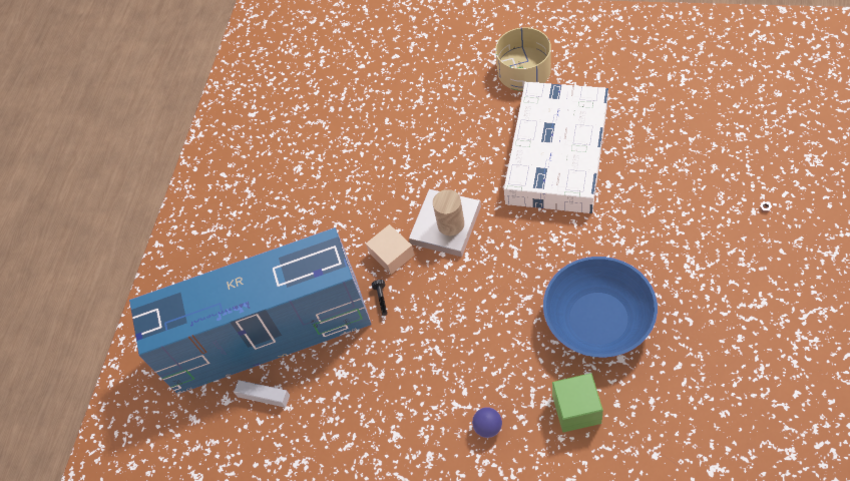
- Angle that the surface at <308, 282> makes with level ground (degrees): 0
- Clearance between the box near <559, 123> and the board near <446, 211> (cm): 3
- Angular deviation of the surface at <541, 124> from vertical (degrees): 90
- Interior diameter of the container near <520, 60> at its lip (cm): 6
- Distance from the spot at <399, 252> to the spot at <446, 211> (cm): 7
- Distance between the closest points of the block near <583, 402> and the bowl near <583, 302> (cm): 2
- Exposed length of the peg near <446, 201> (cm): 4
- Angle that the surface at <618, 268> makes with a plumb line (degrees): 27
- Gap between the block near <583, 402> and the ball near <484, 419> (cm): 5
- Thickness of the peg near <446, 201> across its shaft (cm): 3
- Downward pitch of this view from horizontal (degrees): 58
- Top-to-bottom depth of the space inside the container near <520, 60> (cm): 3
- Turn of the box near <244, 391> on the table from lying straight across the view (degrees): 15
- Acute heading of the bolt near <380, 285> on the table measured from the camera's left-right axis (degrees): 78
